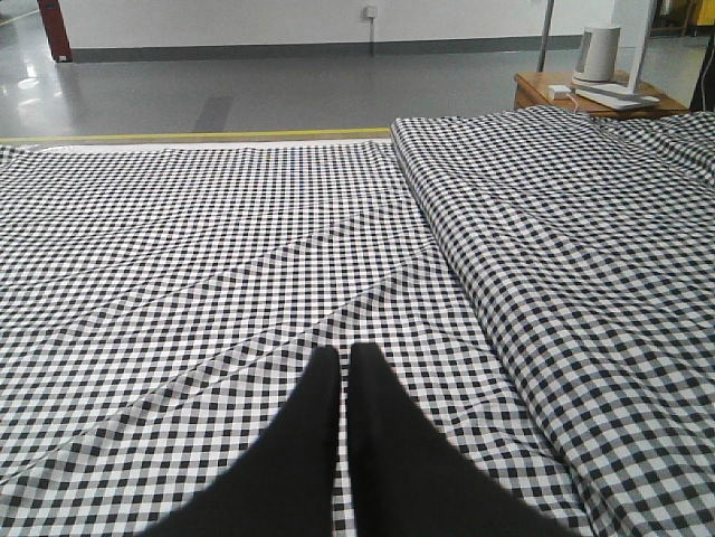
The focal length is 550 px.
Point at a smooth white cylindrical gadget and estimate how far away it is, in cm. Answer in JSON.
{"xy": [599, 44], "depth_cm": 180.7}
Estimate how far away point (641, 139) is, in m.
1.317
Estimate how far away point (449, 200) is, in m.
1.001
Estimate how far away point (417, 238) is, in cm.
102.0
